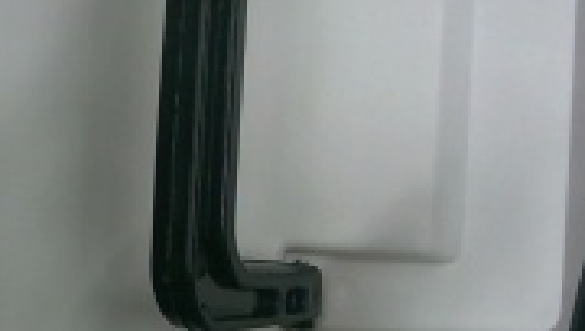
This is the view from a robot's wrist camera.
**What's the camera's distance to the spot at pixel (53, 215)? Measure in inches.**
5.4 inches

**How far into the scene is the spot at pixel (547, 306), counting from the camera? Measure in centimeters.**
14.5 centimeters

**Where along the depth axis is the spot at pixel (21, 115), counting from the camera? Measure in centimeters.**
13.9 centimeters

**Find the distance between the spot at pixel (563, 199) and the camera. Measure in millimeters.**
148 millimeters

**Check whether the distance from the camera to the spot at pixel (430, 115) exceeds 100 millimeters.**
yes

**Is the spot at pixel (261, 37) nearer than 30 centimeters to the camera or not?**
yes

